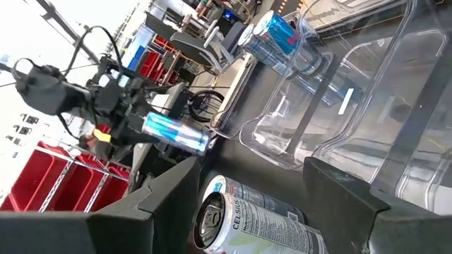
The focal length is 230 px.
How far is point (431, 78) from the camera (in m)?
0.258
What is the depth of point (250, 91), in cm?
69.0
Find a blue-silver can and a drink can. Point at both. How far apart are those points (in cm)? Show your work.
Blue-silver can: at (162, 127), depth ≈ 47.6 cm
Drink can: at (222, 184), depth ≈ 27.5 cm
Gap in the image plane ≈ 14.7 cm
Depth gap = 47.6 − 27.5 = 20.1 cm
Distance = √(gap in the image plane² + depth gap²) = √(14.7² + 20.1²) = 24.9 cm
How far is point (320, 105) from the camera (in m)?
0.398
